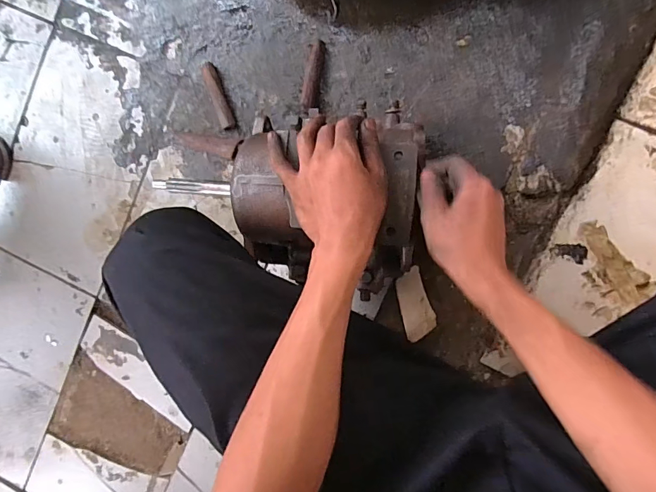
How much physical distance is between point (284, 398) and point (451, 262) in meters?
0.177

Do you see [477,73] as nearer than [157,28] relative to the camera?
Yes

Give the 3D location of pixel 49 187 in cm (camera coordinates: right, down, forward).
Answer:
(-48.4, -10.2, 69.5)

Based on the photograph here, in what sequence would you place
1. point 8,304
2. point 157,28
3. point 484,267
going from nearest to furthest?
1. point 484,267
2. point 157,28
3. point 8,304

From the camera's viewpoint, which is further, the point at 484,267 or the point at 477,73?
the point at 477,73

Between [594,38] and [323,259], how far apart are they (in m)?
0.499

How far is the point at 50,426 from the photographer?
72.3 centimetres

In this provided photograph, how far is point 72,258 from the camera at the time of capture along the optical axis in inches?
27.57

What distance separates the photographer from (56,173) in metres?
0.688

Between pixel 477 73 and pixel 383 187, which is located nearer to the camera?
pixel 383 187

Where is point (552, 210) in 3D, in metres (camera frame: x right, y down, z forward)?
(0.322, -0.050, 0.588)

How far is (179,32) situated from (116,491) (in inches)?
31.08

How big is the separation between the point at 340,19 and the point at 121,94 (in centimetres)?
37.9

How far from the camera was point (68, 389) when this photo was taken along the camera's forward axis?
717mm

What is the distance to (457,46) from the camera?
0.590 metres

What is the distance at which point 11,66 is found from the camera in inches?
27.47

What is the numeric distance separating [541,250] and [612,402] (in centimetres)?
34.6

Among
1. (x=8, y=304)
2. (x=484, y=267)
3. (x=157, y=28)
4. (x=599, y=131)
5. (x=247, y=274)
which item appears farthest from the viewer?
(x=8, y=304)

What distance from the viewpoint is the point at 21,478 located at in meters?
0.734

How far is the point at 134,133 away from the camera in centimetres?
67.4

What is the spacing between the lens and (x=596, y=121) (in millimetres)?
559

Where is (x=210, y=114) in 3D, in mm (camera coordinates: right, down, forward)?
(-189, -212, 650)

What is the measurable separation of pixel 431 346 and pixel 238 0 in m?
0.618
